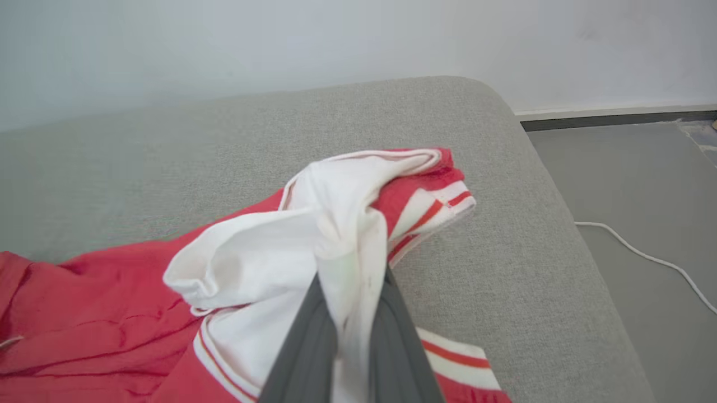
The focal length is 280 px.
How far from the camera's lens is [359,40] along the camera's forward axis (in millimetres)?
555

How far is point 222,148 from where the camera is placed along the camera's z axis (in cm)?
31.2

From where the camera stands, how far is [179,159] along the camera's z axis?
307 millimetres

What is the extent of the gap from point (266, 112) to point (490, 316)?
0.329 meters

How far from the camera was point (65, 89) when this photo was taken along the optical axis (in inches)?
23.85

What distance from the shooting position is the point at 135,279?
211 mm

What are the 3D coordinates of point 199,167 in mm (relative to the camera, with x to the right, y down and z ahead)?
(-171, -36, 298)

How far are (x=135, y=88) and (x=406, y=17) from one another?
621 mm

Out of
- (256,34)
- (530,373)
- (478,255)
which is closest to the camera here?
(530,373)

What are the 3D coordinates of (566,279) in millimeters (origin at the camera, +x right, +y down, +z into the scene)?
(175, 66, 226)

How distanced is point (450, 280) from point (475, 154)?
0.486 ft

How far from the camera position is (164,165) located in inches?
11.92

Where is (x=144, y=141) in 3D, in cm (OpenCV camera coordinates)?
(-26.0, -7.2, 33.0)

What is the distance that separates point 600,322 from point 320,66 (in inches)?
24.22

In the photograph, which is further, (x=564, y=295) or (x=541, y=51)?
(x=541, y=51)

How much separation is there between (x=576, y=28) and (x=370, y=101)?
1.807 ft

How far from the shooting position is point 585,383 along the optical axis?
0.186 m

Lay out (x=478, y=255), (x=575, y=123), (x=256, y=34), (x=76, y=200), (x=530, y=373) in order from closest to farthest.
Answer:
(x=530, y=373), (x=478, y=255), (x=76, y=200), (x=256, y=34), (x=575, y=123)

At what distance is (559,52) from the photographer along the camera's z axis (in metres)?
0.610

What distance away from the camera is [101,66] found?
0.565 metres

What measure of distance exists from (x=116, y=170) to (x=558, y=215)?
1.543ft

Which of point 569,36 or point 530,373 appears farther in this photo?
point 569,36

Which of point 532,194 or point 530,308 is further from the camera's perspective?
point 532,194
